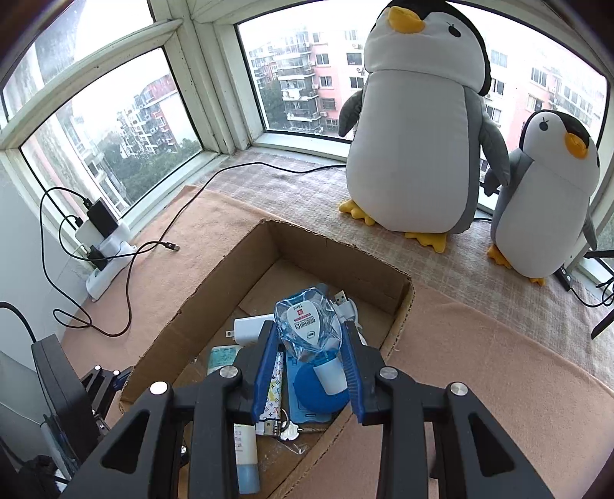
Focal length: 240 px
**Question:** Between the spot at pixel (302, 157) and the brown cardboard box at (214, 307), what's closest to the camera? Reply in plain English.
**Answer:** I'd say the brown cardboard box at (214, 307).

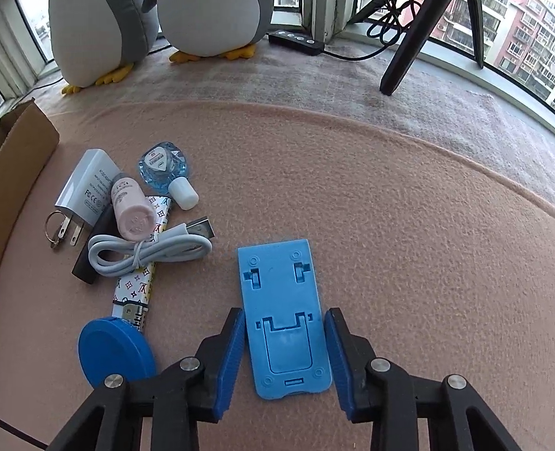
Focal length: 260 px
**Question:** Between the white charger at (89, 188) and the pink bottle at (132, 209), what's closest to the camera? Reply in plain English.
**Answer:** I'd say the pink bottle.

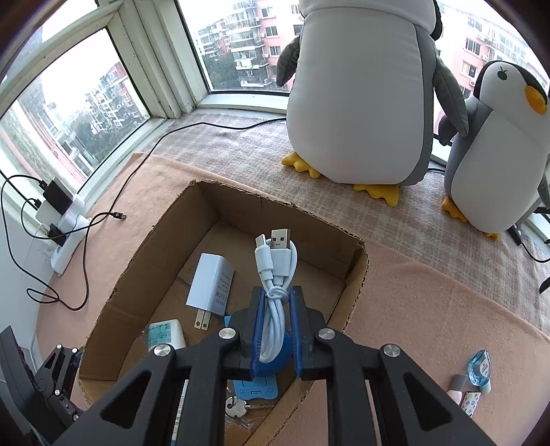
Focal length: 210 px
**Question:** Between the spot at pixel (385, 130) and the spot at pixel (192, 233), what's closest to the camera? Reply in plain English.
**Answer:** I'd say the spot at pixel (385, 130).

